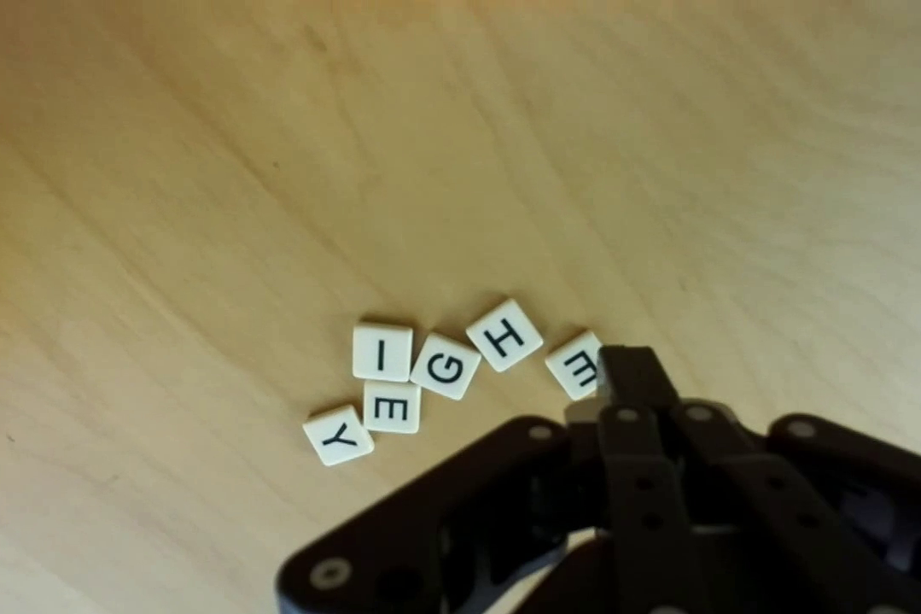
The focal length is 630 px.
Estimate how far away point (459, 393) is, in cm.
21.0
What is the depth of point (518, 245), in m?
0.196
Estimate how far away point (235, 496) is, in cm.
23.0
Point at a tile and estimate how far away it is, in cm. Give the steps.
Pixel: (448, 361)
Endpoints: (419, 355), (471, 378)
Apparent span = √((471 − 419)² + (378 − 355)²) = 57 px
Physical span ≈ 1.9 cm
Distance from the camera = focal length × physical span / apparent span = 630 × 1.9 / 57 = 21.0 cm
